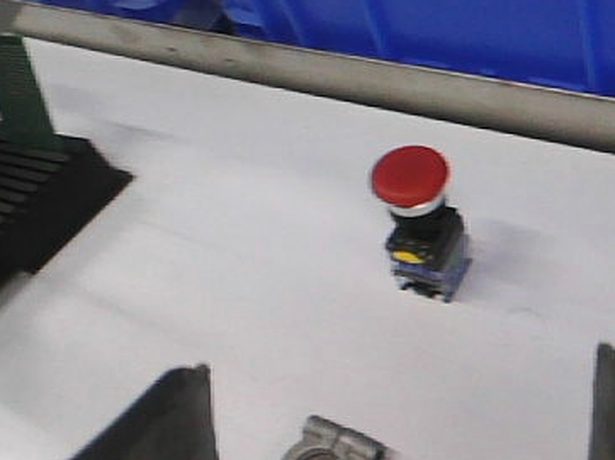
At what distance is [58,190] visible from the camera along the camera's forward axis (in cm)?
53.1

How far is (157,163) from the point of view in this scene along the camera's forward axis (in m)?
0.573

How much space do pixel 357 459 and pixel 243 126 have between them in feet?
0.914

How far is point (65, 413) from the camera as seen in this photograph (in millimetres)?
444

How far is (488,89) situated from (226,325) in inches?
8.08

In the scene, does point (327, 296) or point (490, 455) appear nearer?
point (490, 455)

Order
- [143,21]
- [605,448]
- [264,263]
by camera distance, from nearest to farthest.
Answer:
[605,448] → [264,263] → [143,21]

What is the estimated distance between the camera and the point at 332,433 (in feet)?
1.236

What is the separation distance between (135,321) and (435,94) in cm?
22.5

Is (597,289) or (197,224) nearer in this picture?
(597,289)

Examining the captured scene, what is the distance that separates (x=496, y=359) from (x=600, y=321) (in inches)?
2.08

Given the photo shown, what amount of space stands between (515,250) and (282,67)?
232 millimetres

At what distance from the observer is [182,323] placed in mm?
465

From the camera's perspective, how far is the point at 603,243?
1.387 ft

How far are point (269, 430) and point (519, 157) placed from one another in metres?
0.213

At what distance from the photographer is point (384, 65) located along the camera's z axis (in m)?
0.525

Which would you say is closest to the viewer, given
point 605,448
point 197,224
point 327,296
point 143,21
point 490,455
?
point 605,448

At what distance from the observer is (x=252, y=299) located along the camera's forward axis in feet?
1.519

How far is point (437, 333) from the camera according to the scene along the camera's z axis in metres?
0.413

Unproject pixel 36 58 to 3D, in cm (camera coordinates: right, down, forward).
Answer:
(-22.4, -14.3, 71.9)

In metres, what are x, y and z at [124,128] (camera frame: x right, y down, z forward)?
(-0.130, -0.073, 0.612)

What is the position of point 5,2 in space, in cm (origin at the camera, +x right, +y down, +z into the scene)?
(-25.1, -19.2, 72.5)

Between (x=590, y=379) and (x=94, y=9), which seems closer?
(x=590, y=379)
